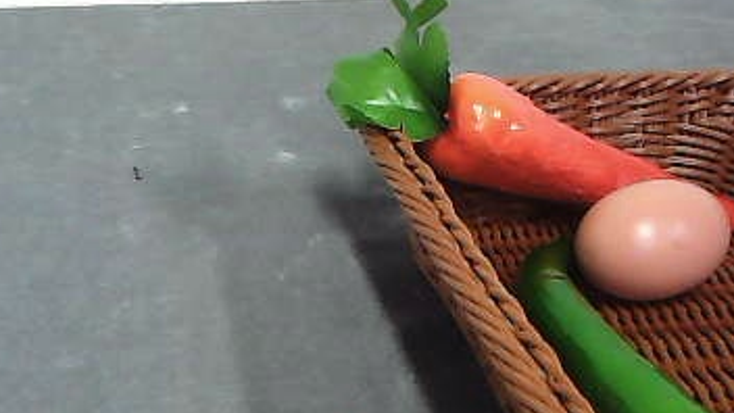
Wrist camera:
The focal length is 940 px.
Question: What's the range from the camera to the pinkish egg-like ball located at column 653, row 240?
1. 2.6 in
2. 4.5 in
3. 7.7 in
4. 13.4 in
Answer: 4

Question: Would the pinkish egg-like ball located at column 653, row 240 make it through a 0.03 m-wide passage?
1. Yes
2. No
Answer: 2

